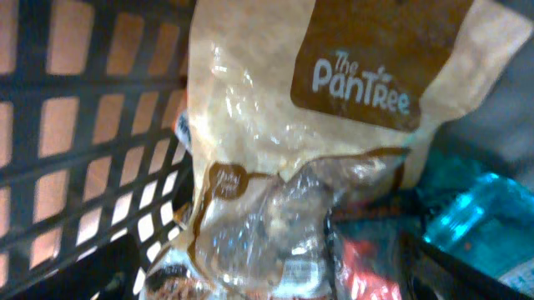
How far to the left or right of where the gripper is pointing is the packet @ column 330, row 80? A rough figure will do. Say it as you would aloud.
right by three centimetres
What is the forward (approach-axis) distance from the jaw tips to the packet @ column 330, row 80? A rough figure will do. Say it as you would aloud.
five centimetres
